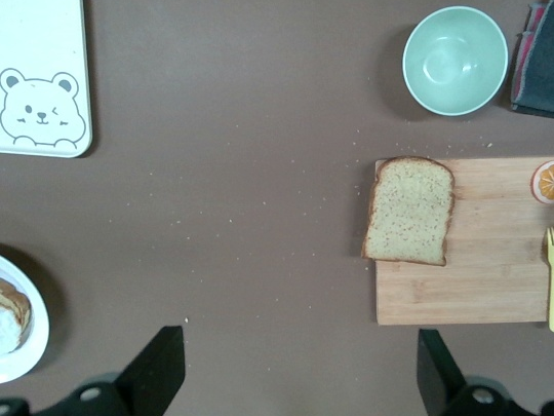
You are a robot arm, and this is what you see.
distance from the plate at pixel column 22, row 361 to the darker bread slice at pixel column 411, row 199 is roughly sixty-two centimetres
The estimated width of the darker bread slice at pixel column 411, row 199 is eleven centimetres.
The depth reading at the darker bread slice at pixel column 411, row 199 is fifty-one centimetres.
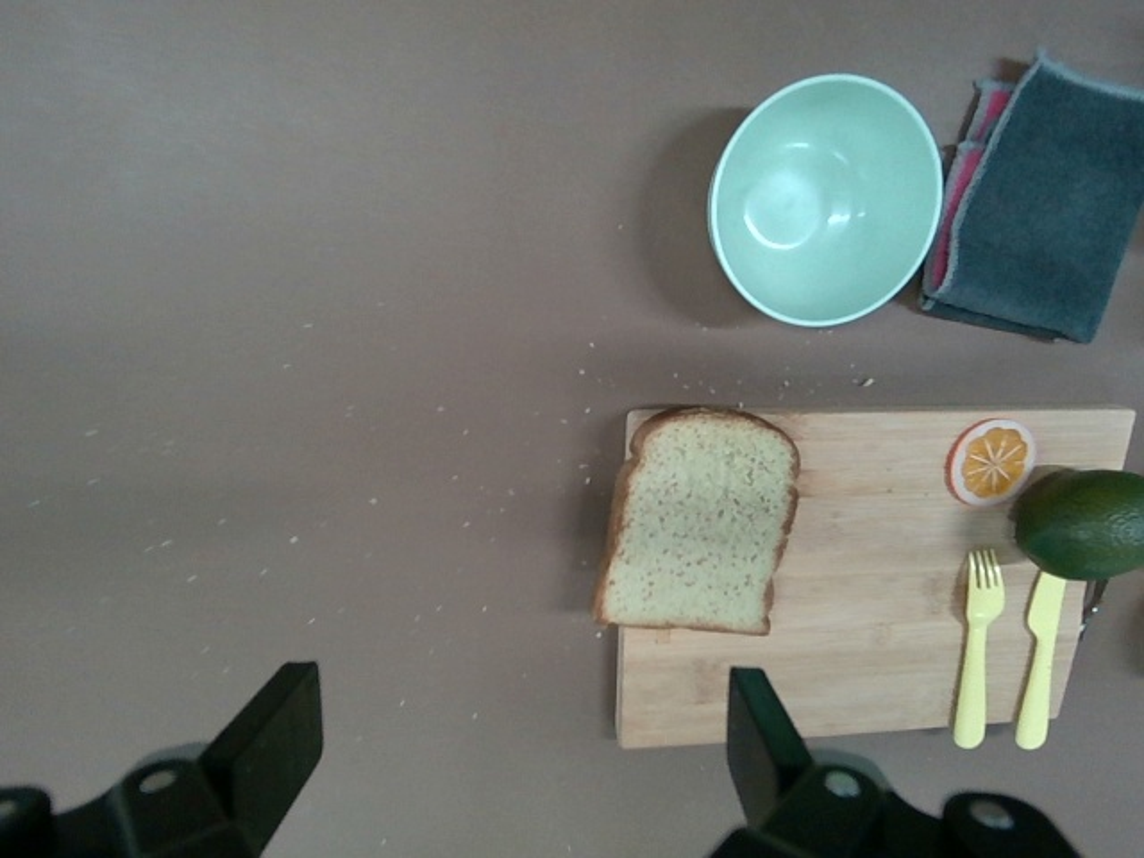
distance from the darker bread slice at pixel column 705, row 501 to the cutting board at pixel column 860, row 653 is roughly eighteen centimetres
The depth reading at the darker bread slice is forty-one centimetres.
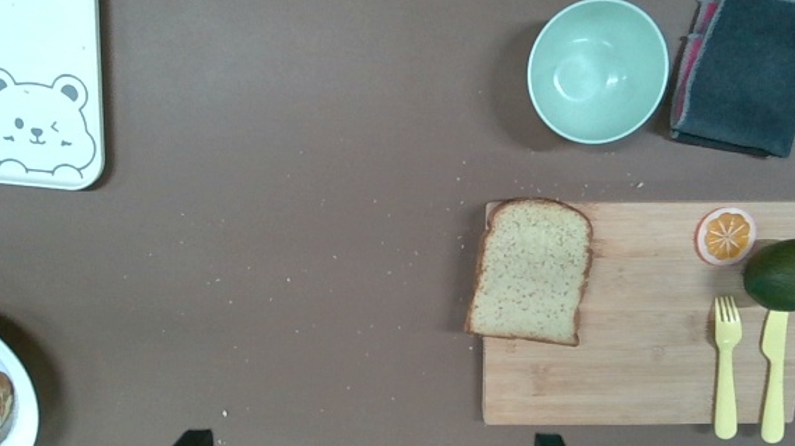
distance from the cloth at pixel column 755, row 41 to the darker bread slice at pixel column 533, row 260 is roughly twenty-eight centimetres
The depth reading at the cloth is forty-nine centimetres.
